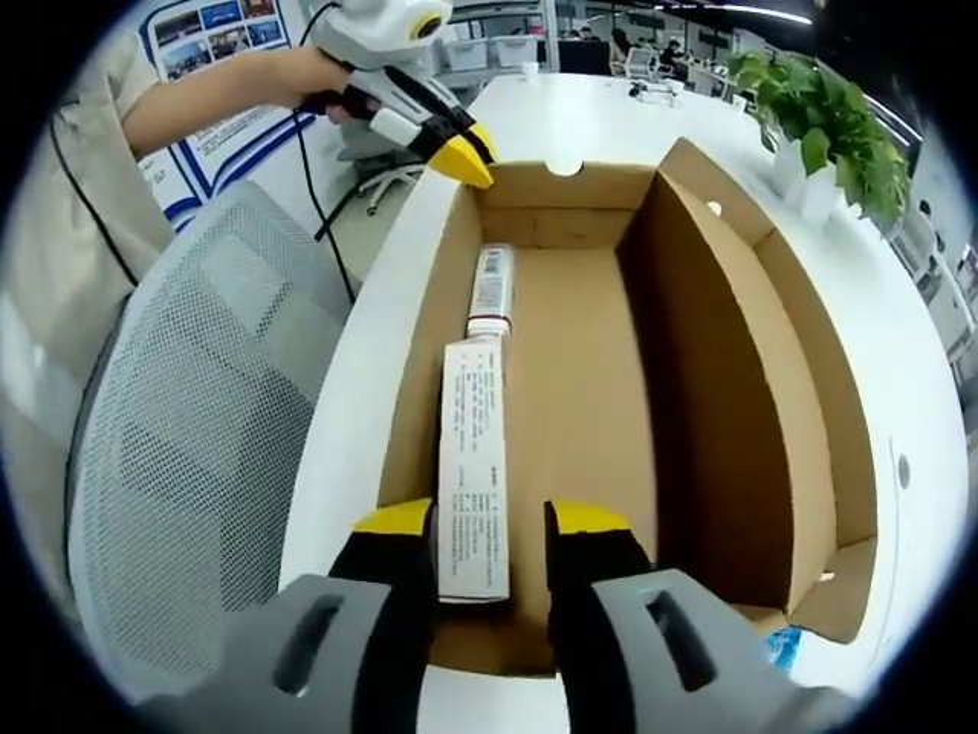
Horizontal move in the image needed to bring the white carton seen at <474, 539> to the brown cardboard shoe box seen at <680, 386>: right.
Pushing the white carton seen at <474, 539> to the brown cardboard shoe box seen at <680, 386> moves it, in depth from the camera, farther
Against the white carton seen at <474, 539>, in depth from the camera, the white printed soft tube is farther.
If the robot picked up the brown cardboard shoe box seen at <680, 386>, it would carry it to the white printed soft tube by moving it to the left in the frame.
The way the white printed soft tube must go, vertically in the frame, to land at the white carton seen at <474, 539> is down.
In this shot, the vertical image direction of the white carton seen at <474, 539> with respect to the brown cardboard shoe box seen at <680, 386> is down.
